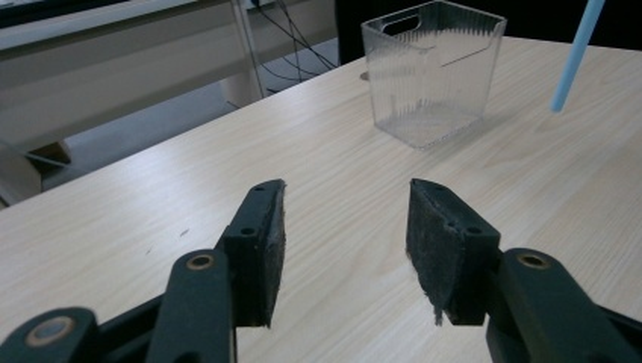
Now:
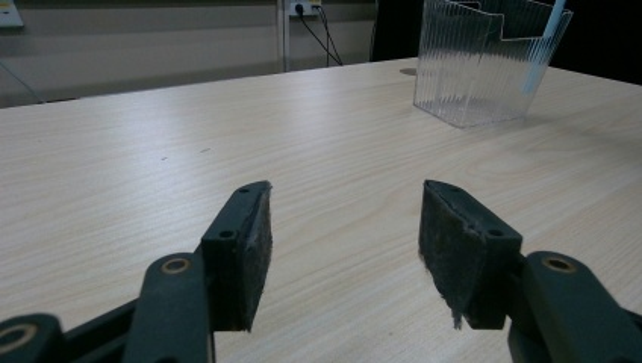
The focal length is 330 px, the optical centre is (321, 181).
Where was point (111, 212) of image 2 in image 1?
hidden
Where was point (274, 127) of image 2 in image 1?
[246, 187]
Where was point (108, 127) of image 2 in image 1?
[91, 220]
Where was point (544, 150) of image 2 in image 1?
[500, 161]
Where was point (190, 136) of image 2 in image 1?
[169, 216]
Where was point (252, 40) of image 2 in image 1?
[214, 42]
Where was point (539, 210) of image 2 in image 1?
hidden
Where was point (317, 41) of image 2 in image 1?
[279, 29]
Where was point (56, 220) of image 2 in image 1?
hidden
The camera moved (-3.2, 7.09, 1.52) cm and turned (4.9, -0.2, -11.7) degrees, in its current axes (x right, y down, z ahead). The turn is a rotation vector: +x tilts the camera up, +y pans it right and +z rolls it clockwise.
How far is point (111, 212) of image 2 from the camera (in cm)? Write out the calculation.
Same point in image 1: hidden, so can't triangulate
Depth by eye ≈ 20.2 cm
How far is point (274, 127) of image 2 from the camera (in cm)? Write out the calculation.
Same point in image 1: (246, 187)
Lens distortion: small
Without the rotation = (246, 187) rotated by (-4.9, 0.2, 11.7) degrees = (244, 200)
Parallax in y = 200 − 127 = 73 px
Pixels from centre = 200 − 181 = 19 px
Depth = (focal length × move down − pixels from centre × move ahead) / parallax = (330 × 7.09 − 19 × 1.52) / 73 = (2339.7 − 28.88) / 73 = 2310.82 / 73 = 31.7 cm
